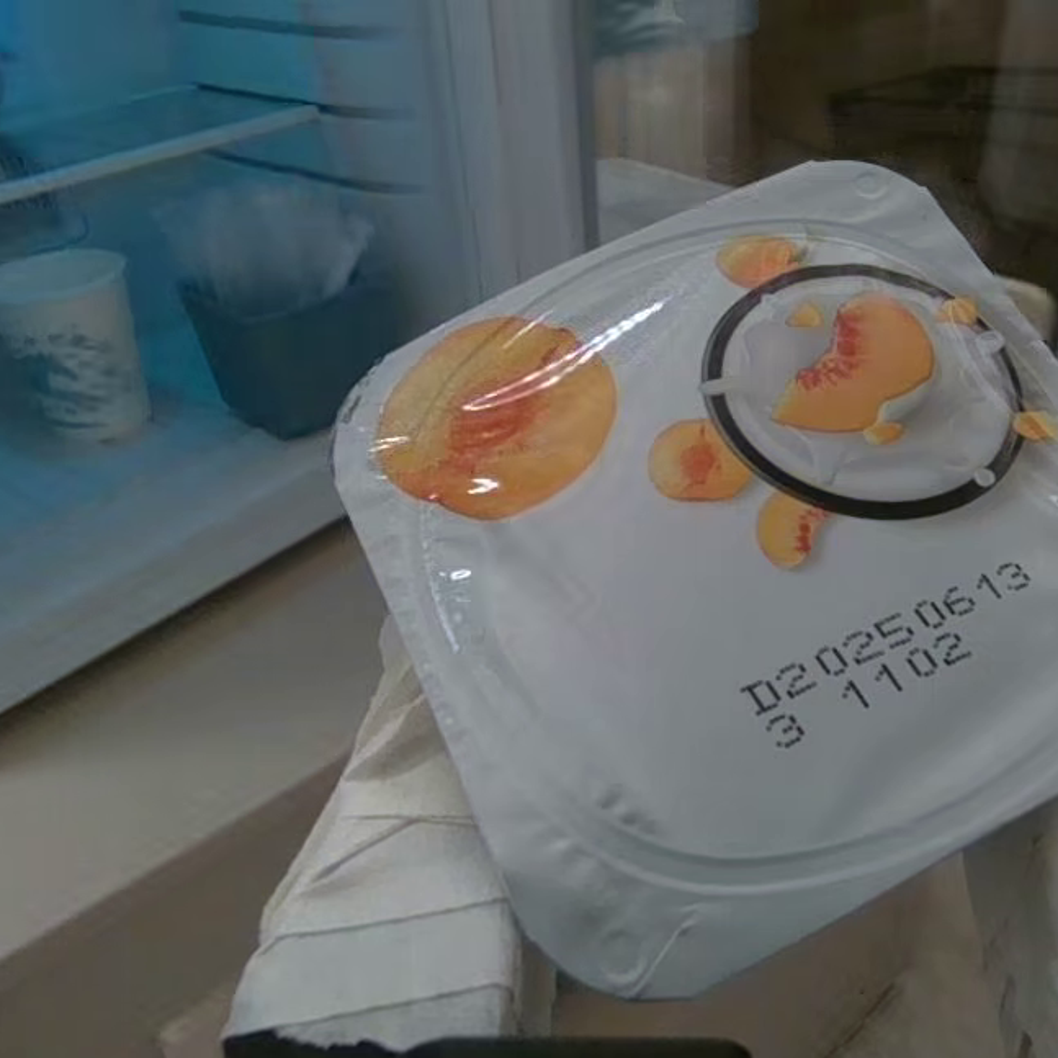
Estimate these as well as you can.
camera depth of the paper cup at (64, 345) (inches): 22.1
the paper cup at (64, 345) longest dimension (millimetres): 100
